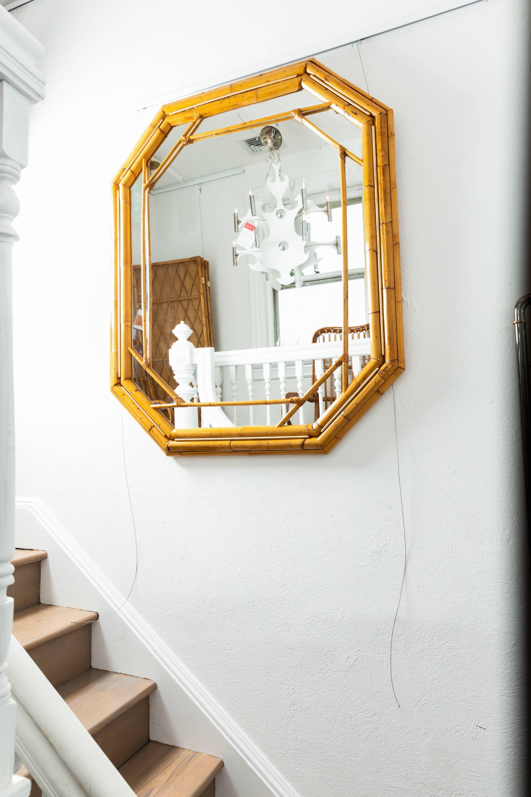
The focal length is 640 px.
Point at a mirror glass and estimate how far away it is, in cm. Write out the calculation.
Position in the image: (253, 256)
Opposite edges: (229, 421), (277, 98)
Apparent size = √((277 - 229)² + (421 - 98)²) = 327 px
True size ≈ 92.2 cm
Distance from the camera = focal length · true size / apparent size = 640 · 92.2 / 327 = 180.5 cm
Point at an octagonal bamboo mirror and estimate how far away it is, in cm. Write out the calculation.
Position in the image: (257, 266)
Opposite edges: (228, 451), (292, 65)
Apparent size = √((292 - 228)² + (451 - 65)²) = 391 px
True size ≈ 109.8 cm
Distance from the camera = focal length · true size / apparent size = 640 · 109.8 / 391 = 179.7 cm
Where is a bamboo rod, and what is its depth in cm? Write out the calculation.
Position in the image: (396, 240)
Opposite edges: (389, 111), (401, 366)
Apparent size = √((401 - 389)² + (366 - 111)²) = 255 px
True size ≈ 65.8 cm
Distance from the camera = focal length · true size / apparent size = 640 · 65.8 / 255 = 165.1 cm
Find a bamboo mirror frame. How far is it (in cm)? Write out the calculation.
Position in the image: (375, 265)
Opposite edges: (238, 450), (308, 61)
Apparent size = √((308 - 238)² + (450 - 61)²) = 395 px
True size ≈ 105.8 cm
Distance from the camera = focal length · true size / apparent size = 640 · 105.8 / 395 = 171.4 cm
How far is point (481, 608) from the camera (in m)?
1.531
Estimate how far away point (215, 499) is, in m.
1.836
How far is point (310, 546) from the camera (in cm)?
171.2
